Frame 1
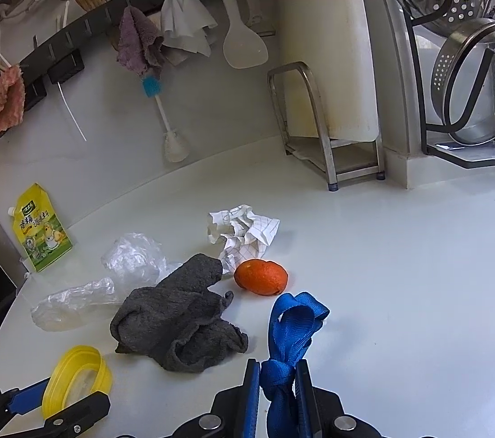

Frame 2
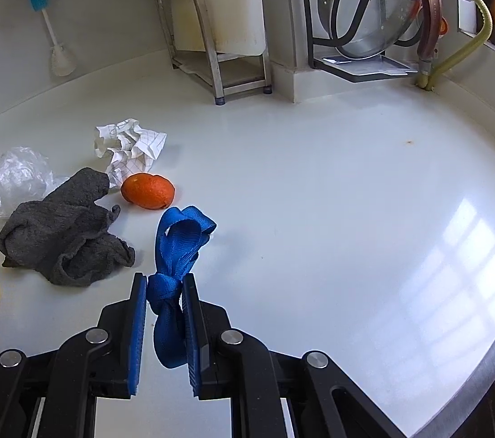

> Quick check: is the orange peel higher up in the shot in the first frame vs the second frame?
No
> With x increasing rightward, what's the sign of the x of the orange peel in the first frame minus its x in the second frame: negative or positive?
Positive
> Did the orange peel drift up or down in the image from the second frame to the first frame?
Down
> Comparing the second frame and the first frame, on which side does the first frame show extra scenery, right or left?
Left
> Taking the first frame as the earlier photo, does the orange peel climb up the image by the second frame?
Yes
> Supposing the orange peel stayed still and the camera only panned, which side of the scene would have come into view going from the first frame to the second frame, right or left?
Right
